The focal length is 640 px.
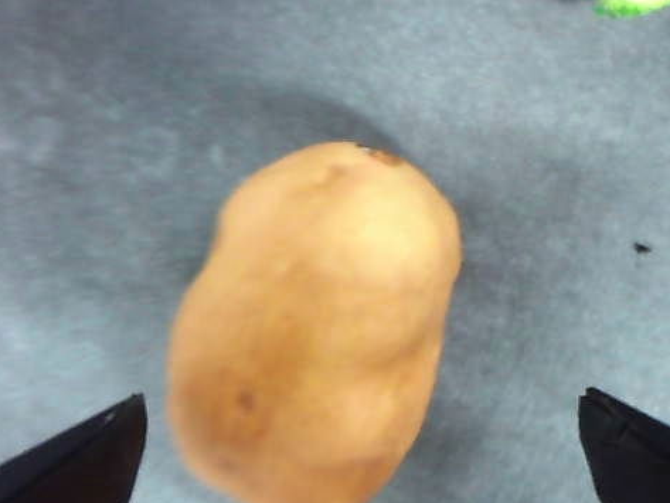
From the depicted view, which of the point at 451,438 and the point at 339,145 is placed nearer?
the point at 339,145

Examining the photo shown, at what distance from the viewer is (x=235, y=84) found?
0.185 m

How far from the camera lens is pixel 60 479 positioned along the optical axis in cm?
9.9

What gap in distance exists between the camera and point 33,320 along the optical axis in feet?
0.734

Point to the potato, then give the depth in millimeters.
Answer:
(318, 335), 131 millimeters

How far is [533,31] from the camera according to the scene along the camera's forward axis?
0.159 meters

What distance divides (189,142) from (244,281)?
0.072 metres

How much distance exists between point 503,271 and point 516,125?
0.038m

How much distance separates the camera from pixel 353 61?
17.4cm

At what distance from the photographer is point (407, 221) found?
13.4cm

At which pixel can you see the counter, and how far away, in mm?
(30, 112), 208 mm

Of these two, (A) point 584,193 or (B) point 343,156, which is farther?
(A) point 584,193

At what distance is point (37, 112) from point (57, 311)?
64 millimetres

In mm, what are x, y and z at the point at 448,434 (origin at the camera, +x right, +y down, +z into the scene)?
(33, 54, 185)

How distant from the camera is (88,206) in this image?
0.208 metres

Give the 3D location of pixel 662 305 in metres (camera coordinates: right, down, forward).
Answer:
(0.083, 0.014, 0.161)

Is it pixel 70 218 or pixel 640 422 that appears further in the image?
pixel 70 218

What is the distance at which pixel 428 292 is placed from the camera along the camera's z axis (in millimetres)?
137

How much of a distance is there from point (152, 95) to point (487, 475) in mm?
148
